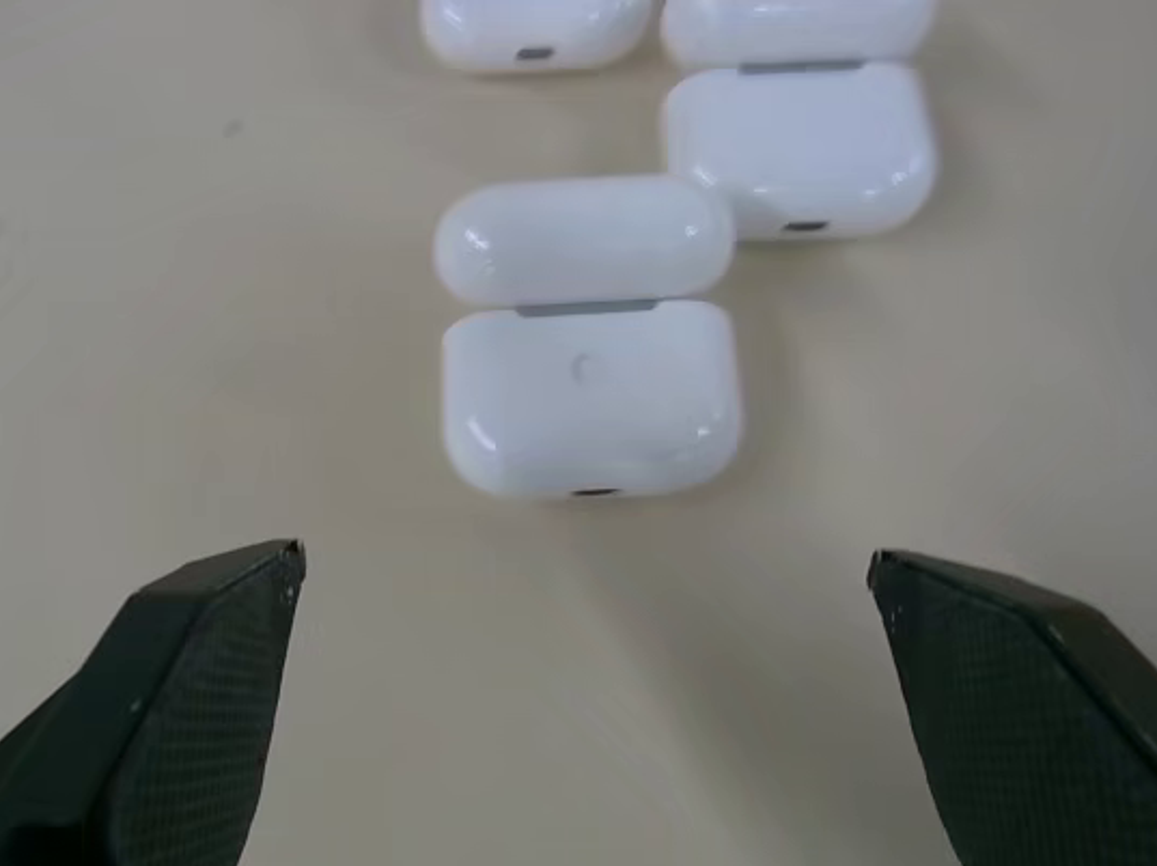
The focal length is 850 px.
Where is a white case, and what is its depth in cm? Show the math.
Position in the image: (824, 151)
Endpoints: (668, 160), (937, 146)
Apparent size = √((937 - 668)² + (160 - 146)²) = 269 px
True size ≈ 5.0 cm
Depth = focal length · true size / apparent size = 850 · 5.0 / 269 = 15.8 cm
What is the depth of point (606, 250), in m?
0.156
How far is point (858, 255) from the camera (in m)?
0.165
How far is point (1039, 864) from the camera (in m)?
0.069
